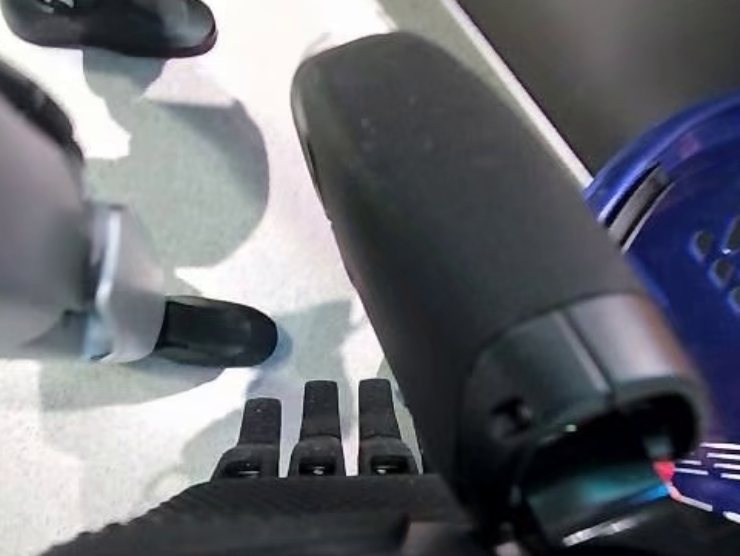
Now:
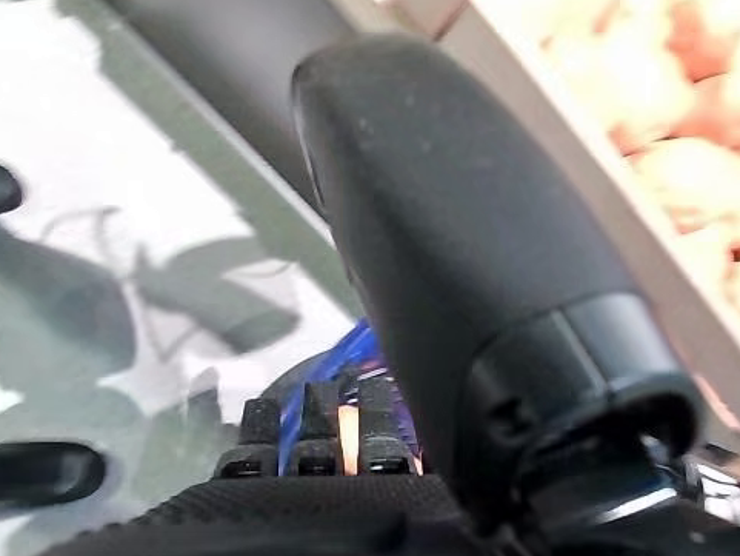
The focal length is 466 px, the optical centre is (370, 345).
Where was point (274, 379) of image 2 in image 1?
hidden
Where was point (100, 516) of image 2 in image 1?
[267, 389]
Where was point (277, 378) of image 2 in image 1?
hidden
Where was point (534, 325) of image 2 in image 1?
on the gripper
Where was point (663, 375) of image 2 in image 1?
on the gripper
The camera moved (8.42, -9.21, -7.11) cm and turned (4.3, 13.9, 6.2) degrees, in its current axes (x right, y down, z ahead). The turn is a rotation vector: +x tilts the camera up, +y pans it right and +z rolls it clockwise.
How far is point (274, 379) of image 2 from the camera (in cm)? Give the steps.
Match in image 1: hidden, so can't triangulate
Depth by eye ≈ 64.1 cm
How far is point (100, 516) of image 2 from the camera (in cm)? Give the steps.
Match in image 1: (267, 389)
Lens distortion: small
With the camera's turn undone = (267, 389) rotated by (-4.3, -13.9, -6.2) degrees = (145, 449)
Shift in y = 449 − 516 = -67 px
Pixels from centre = 449 − 345 = 104 px
Depth = (focal length × move down − pixels from centre × move ahead) ÷ shift = (466 × (-9.21) − 104 × (-7.11)) ÷ (-67) = (-4291.86 − (-739.44)) ÷ (-67) = -3552.42 ÷ (-67) = 53.0 cm
